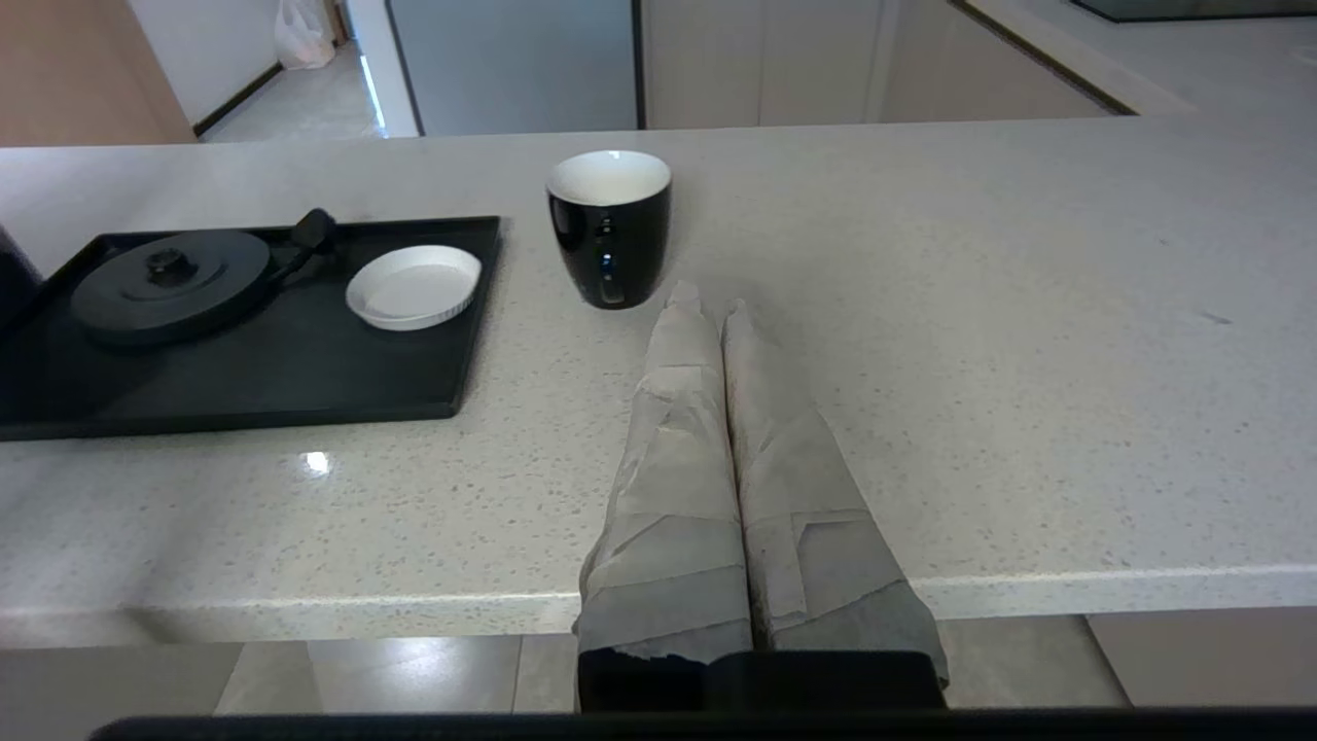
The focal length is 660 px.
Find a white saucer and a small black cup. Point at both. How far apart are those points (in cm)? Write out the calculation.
White saucer: at (414, 286), depth ~ 51.3 cm
Small black cup: at (610, 186), depth ~ 50.6 cm
Gap in the image plane ~ 17.2 cm
Depth gap = 51.3 - 50.6 = 0.7 cm
Total distance = sqrt(gap in the image plane**2 + depth gap**2) = sqrt(17.2**2 + 0.7**2) = 17.2 cm
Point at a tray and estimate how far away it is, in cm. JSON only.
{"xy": [294, 366], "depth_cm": 45.4}
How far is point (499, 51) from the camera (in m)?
1.527
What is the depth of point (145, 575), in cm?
34.5
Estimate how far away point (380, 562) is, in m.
0.350
